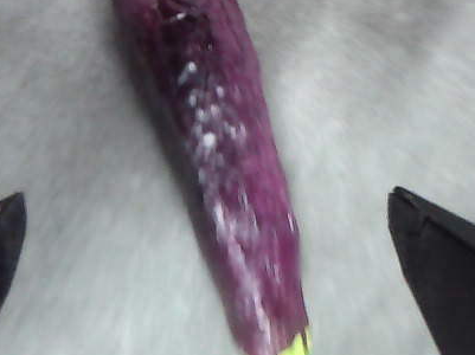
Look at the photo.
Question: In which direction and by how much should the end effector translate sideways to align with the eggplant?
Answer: 0.9 cm to the left

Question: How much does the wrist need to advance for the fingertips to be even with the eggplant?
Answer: 5.0 cm

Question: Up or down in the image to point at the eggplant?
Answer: up

